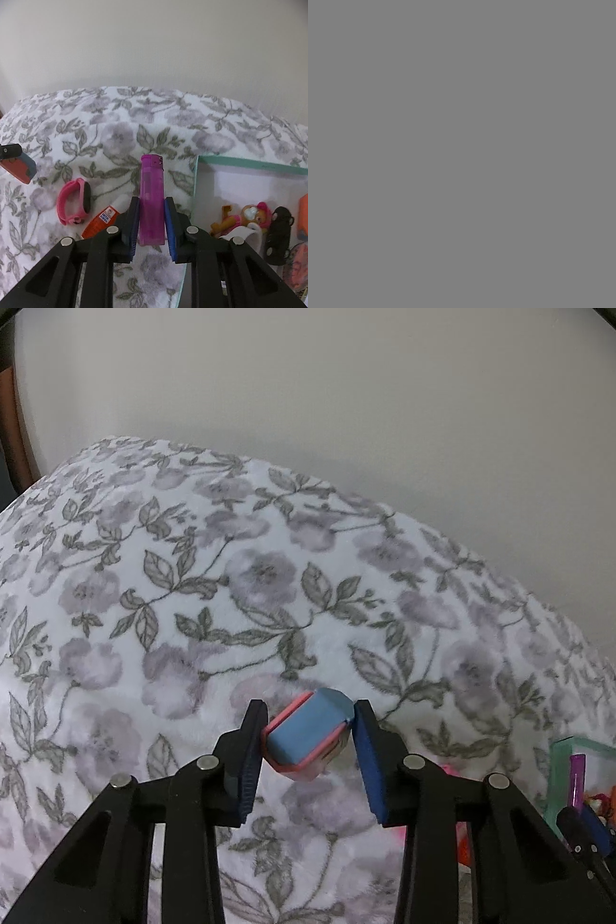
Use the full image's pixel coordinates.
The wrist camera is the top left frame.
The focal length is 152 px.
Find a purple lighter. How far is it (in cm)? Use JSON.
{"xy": [151, 197], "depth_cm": 12.0}
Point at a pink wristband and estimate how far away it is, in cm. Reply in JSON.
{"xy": [75, 202], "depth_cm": 18.9}
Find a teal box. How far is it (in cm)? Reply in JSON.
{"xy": [246, 161], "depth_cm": 17.3}
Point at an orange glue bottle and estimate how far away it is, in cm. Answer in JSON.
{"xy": [104, 219], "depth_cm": 15.5}
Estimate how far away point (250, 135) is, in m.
0.234
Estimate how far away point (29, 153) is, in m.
0.260
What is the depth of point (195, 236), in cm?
7.2
